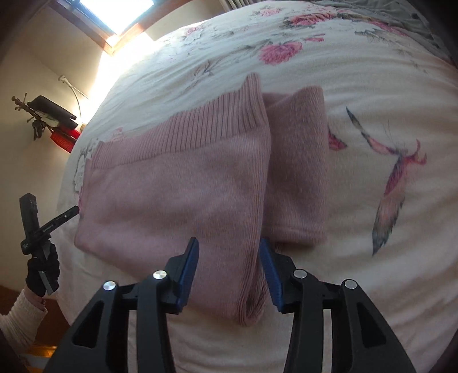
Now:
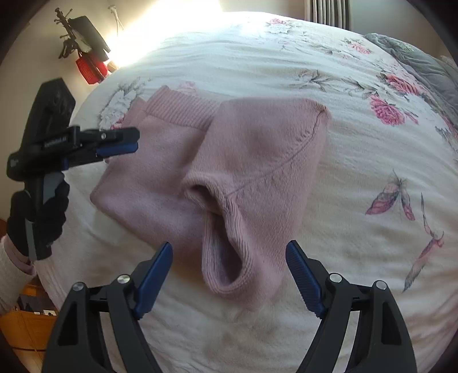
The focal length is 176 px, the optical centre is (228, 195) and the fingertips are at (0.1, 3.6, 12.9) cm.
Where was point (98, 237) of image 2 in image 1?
[90, 273]
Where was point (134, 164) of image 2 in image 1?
[92, 210]
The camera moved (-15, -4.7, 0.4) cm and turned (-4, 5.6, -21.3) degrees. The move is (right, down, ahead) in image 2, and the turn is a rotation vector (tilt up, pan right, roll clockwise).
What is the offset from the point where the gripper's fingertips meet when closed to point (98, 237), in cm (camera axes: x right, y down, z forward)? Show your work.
In image 1: (90, 273)
Lens distortion: too large to triangulate
Depth ≈ 24.7 cm
Right of the camera ≈ -23.4 cm
Down from the camera ≈ 7.5 cm
From the fingertips = (right, down, depth) - fingertips = (-23.4, 7.5, 24.7) - (0.1, 3.6, 12.9) = (-23.5, 3.9, 11.8) cm
Between the fingers? no
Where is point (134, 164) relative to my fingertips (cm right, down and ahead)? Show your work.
In image 1: (92, 210)
Lens distortion: too large to triangulate
Depth ≈ 27.3 cm
Right of the camera ≈ -16.6 cm
Down from the camera ≈ -5.3 cm
From the fingertips = (right, down, depth) - fingertips = (-16.6, -5.3, 27.3) - (0.1, 3.6, 12.9) = (-16.7, -8.9, 14.4) cm
Between the fingers? no
